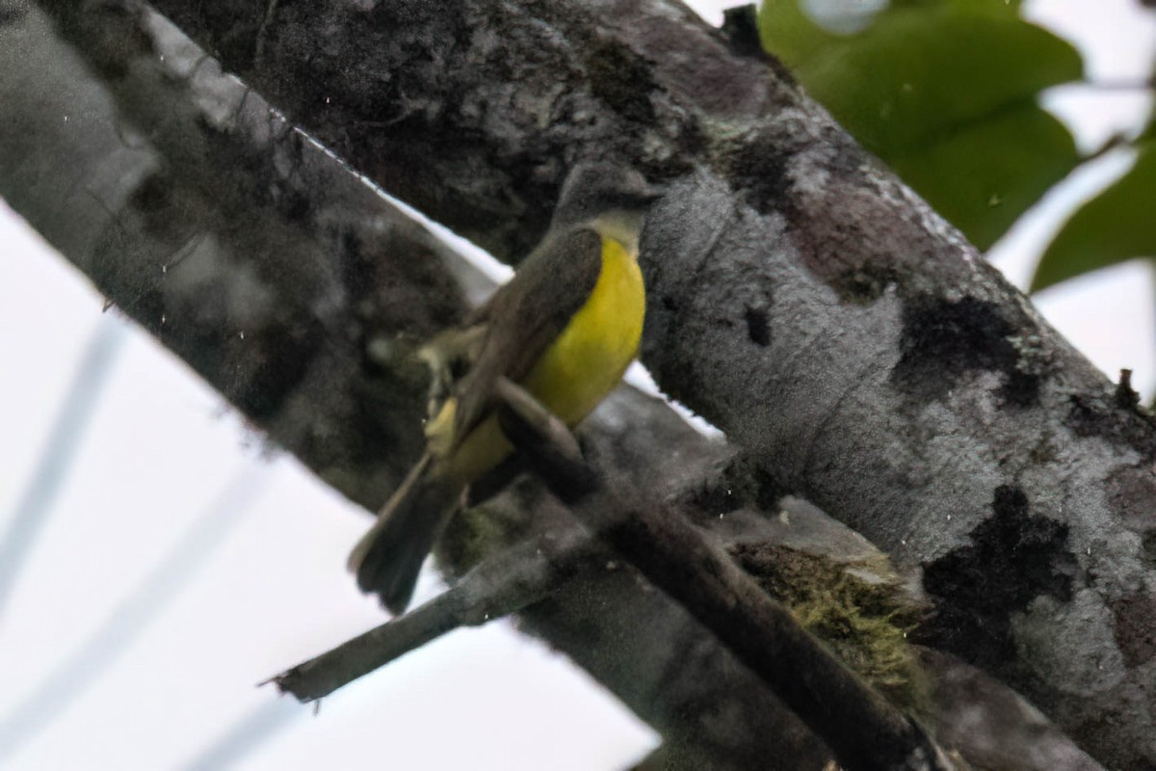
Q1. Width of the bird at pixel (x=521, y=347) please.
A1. Approximately 4.7 centimeters

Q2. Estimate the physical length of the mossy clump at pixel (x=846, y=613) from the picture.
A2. Approximately 8.0 centimeters

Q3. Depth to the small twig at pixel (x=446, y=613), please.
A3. Approximately 48.5 centimeters

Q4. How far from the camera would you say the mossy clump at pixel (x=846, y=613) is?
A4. Approximately 61.5 centimeters

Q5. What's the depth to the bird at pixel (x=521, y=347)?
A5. Approximately 54.7 centimeters

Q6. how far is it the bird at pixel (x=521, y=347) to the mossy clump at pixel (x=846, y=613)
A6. Approximately 15.6 centimeters

